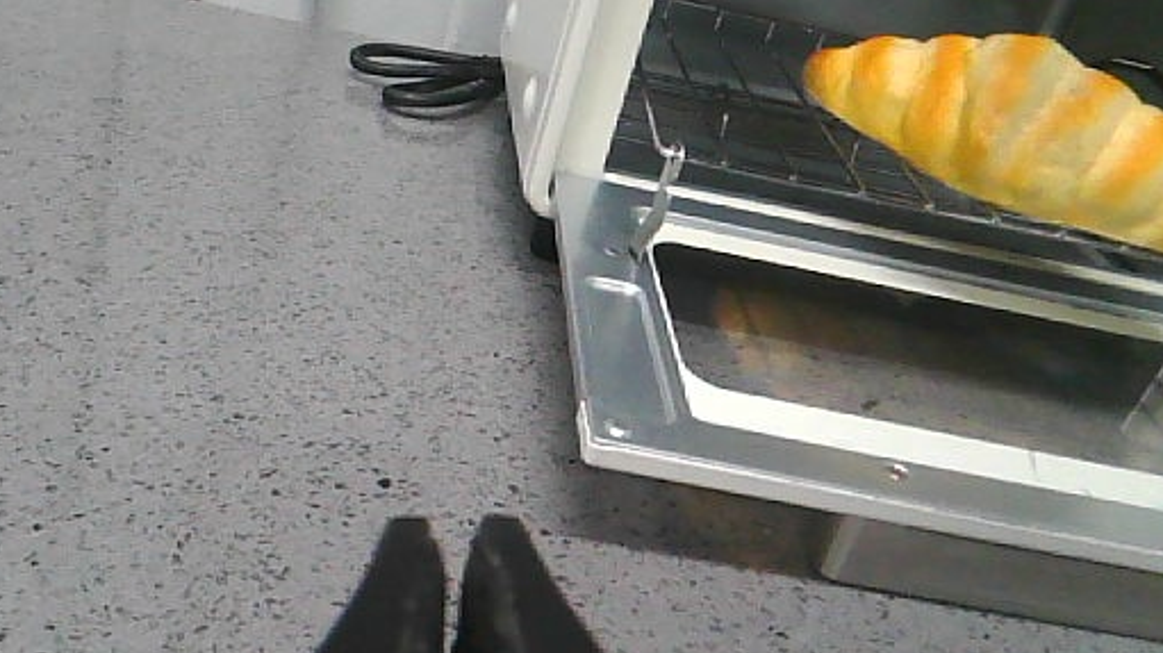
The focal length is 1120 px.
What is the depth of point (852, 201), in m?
0.454
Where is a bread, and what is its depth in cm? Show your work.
Position in the image: (1000, 114)
Endpoints: (983, 198), (1036, 36)
Apparent size = sqrt((1036 - 983)**2 + (198 - 36)**2) = 170 px
Actual size ~ 5.8 cm
Distance from the camera = focal length * actual size / apparent size = 1120 * 5.8 / 170 = 38.2 cm
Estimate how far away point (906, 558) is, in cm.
30.0
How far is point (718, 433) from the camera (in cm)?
29.5
